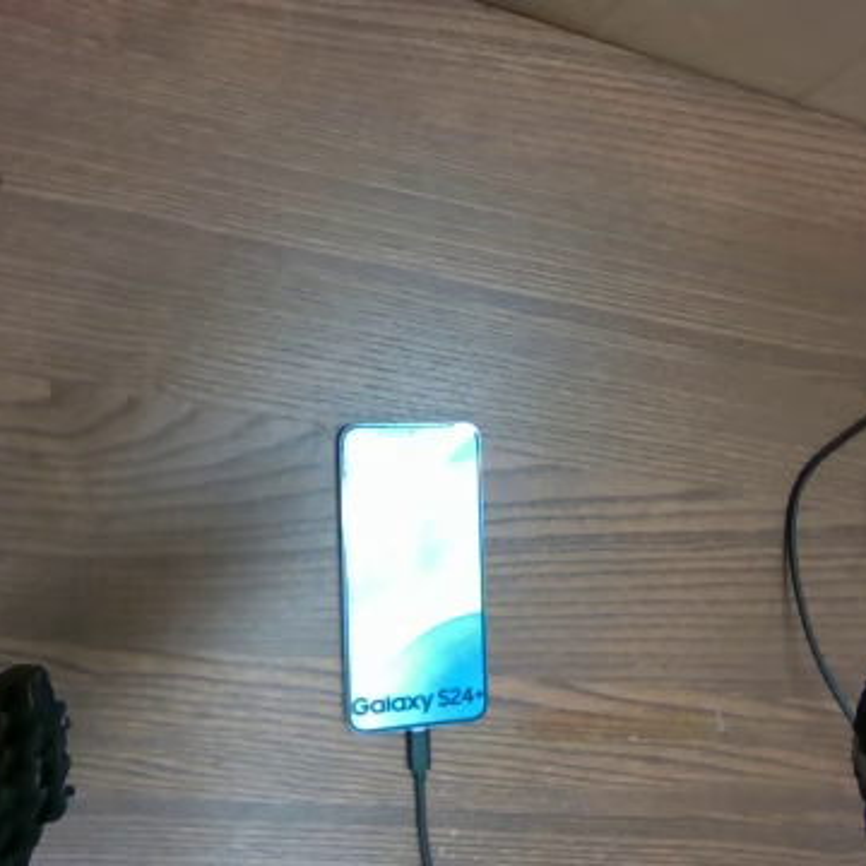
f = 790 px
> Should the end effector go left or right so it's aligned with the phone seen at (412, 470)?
left
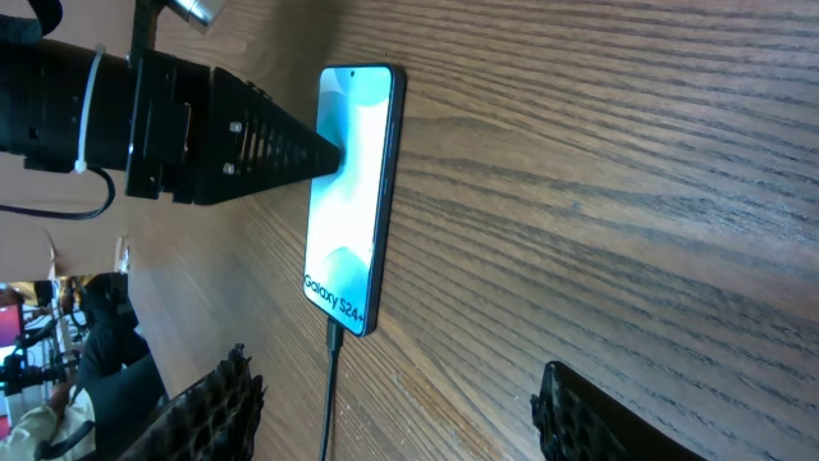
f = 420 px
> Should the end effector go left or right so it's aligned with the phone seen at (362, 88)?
left
